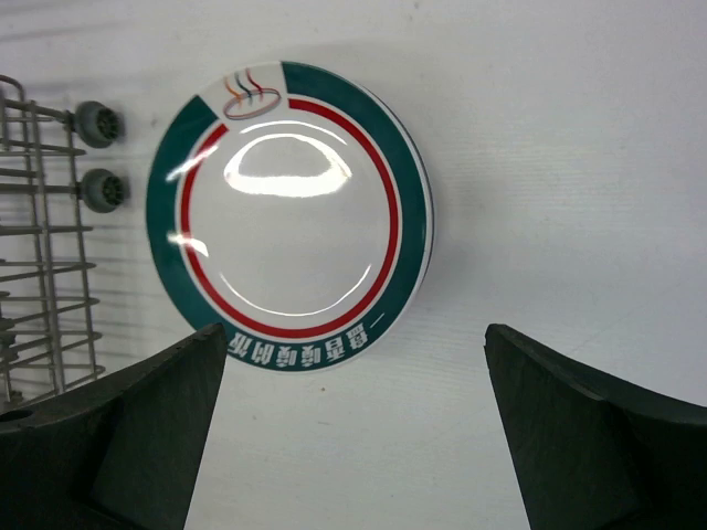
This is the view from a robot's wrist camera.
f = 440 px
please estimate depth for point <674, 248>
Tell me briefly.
Estimated at 0.264 meters.

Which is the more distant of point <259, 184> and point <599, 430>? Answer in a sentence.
My answer is point <259, 184>.

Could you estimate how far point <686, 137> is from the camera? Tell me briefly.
Depth: 0.253 meters.

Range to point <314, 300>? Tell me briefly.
Approximately 0.299 meters.

